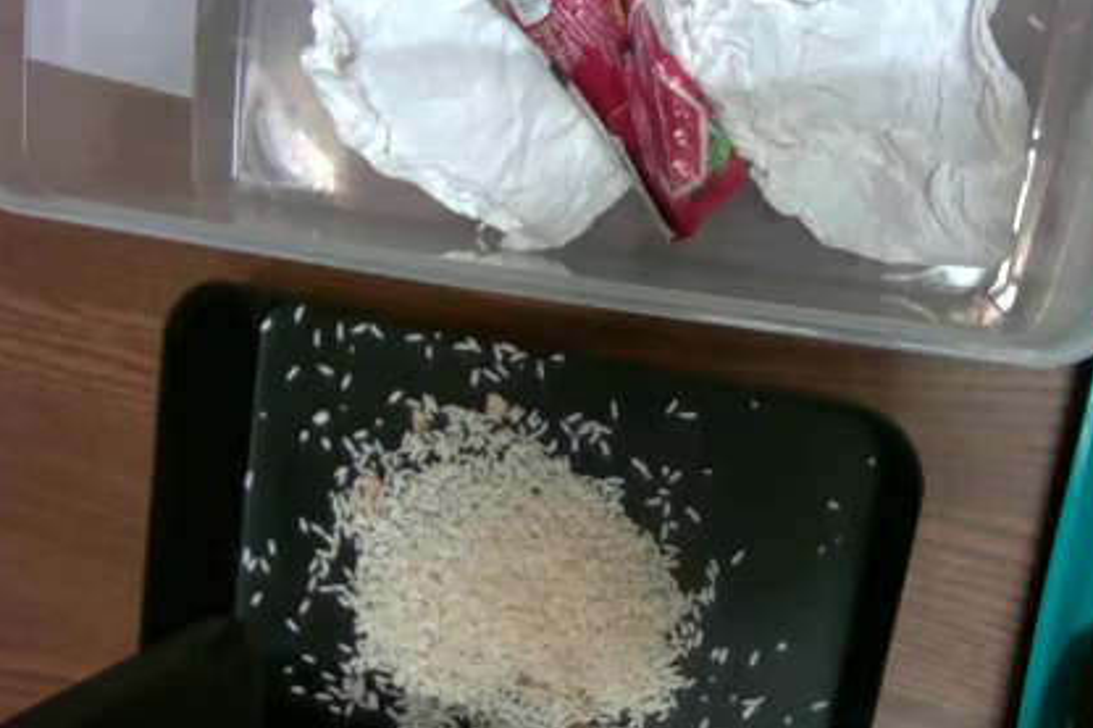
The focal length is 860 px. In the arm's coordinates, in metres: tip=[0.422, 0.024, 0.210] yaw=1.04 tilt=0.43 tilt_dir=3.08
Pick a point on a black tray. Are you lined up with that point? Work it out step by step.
Black tray: pixel (794, 453)
Spot straight below the gripper: (788, 413)
Gap right in the picture ≈ 0.002 m
Gap up in the picture ≈ -0.014 m
Picture right, in the arm's axes = (cos(yaw), sin(yaw)) = (cos(1.04), sin(1.04)) = (0.506, 0.862)
Picture up, in the arm's axes = (-sin(yaw), cos(yaw)) = (-0.862, 0.506)
Move = gap right * picture right + gap up * picture up = 0.002 * (0.506, 0.862) + (-0.014) * (-0.862, 0.506) = (0.013, -0.005) m
Goal = tip + move = (0.422, 0.024) + (0.013, -0.005) = (0.435, 0.019) m
Length of the move = sqrt(0.013^2 + (-0.005)^2) = 0.014 m
Lined up (within 0.02 m)? 0.014 < 0.02, so yes
